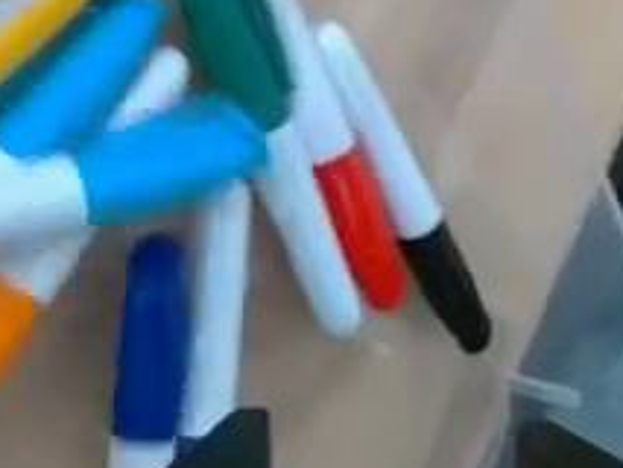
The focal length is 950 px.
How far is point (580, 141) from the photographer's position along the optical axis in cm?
26.6

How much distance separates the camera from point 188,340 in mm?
179

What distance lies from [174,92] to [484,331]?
0.335 feet

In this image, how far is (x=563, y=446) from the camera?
95mm

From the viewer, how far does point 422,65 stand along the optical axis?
8.82 inches

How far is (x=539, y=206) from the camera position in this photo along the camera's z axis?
25.9 cm

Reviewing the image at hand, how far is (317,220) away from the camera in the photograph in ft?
0.63

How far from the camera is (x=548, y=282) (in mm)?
265

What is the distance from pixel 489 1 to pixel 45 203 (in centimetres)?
13.2

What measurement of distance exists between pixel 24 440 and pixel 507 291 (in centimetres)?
13.5

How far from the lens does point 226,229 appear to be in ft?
0.60

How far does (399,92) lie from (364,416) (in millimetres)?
77

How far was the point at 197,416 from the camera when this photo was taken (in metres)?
0.18

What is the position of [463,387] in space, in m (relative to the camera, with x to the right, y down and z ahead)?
(0.040, 0.041, 0.247)

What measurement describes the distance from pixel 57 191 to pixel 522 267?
147 millimetres

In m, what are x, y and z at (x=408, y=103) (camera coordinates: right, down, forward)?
(0.023, -0.030, 0.223)

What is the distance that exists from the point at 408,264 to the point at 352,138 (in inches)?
1.42

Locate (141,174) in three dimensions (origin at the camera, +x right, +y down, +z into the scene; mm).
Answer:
(-27, -9, 153)
